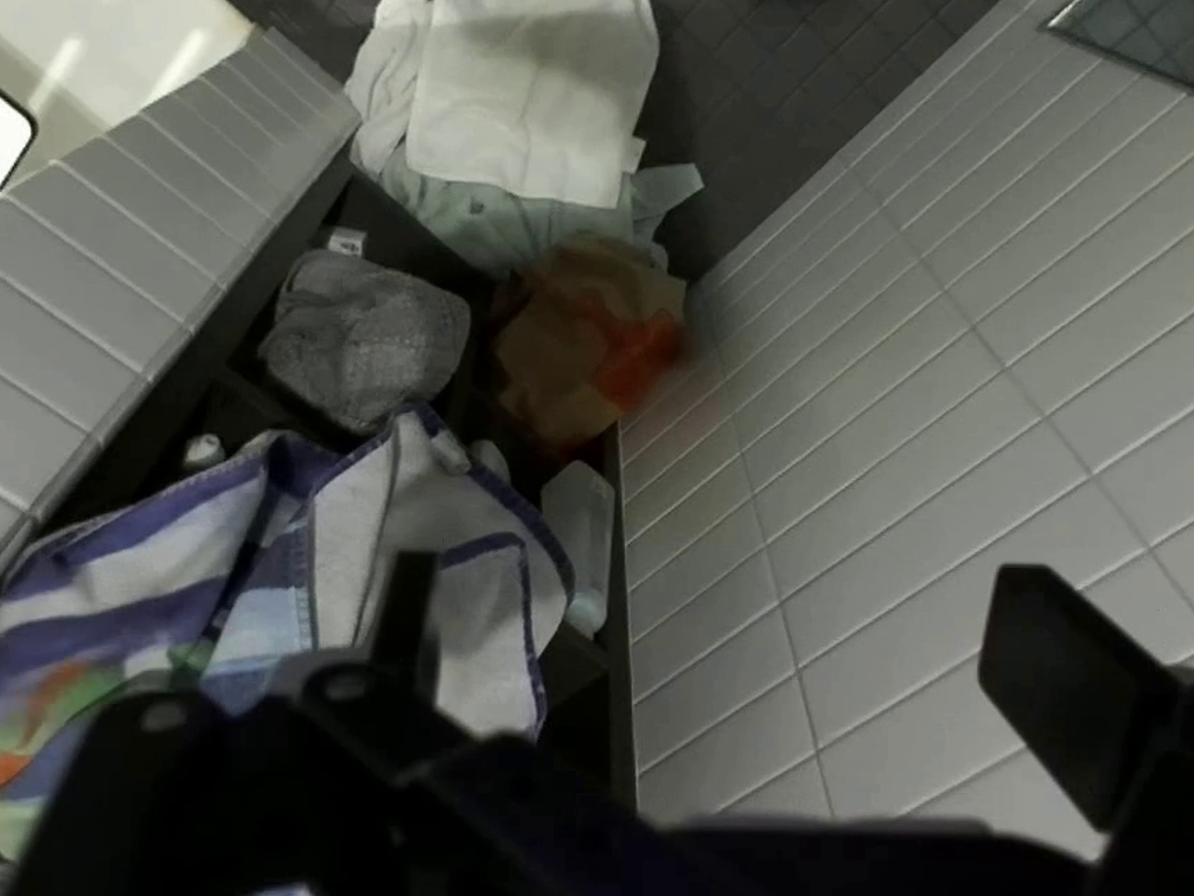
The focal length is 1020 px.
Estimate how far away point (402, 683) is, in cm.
11.6
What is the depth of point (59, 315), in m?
0.626
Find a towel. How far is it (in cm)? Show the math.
Pixel: (540, 59)
Endpoints: (421, 66), (640, 104)
Apparent span = sqrt((640 - 421)^2 + (104 - 66)^2) = 222 px
Physical span: about 27.8 cm
Depth = focal length * physical span / apparent span = 1020 * 27.8 / 222 = 127.7 cm
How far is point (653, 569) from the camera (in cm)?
107.1
